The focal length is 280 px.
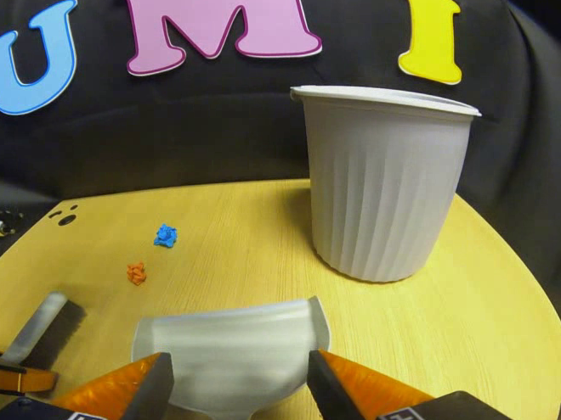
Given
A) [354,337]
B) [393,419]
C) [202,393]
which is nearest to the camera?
[393,419]

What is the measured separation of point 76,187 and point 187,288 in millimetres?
511

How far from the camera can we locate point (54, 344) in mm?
220

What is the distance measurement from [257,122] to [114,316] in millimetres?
471

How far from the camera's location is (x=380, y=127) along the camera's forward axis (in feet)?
0.754

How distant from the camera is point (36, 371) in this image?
14.5 cm

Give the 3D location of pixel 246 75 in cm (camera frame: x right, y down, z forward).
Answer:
(-5.2, -29.4, 46.2)

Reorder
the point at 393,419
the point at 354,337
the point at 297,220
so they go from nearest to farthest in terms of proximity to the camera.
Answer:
the point at 393,419, the point at 354,337, the point at 297,220

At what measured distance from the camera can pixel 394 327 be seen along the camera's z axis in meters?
0.263

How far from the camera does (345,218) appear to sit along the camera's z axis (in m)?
0.307

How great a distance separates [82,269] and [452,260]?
1.995ft

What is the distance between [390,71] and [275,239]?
1.479 feet

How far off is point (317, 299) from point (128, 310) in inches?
9.61

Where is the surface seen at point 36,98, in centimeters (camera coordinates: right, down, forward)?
(-52.7, -32.5, 37.9)

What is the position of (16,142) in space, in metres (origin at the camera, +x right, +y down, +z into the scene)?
(-0.669, -0.238, 0.437)

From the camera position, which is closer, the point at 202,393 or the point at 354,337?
the point at 202,393

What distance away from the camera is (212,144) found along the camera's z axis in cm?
55.6

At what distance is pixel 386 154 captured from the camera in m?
0.242

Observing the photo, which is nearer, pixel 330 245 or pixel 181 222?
pixel 330 245

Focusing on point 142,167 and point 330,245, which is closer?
point 330,245

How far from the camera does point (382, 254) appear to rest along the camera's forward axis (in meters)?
0.301

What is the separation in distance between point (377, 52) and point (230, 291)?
1.843ft

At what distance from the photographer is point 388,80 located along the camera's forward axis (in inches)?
18.53
